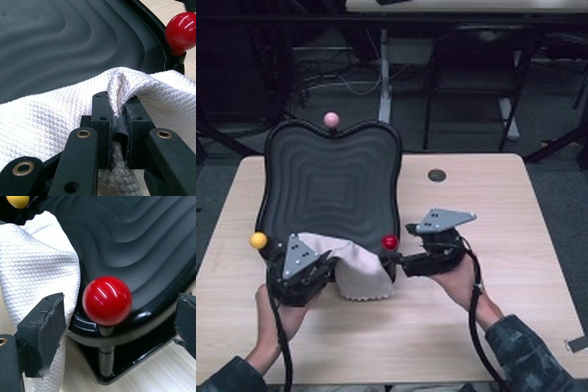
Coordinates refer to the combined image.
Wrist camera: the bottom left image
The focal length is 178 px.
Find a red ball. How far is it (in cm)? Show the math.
Position in the image: (107, 300)
Edges: (91, 281), (122, 320)
Size in pixels = √((122 - 91)² + (320 - 281)²) = 50 px
Physical size ≈ 3.1 cm
Distance = focal length × physical size / size in pixels = 178 × 3.1 / 50 = 11.0 cm
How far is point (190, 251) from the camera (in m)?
0.143
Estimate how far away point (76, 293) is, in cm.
15.9
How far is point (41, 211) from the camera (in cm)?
28.5
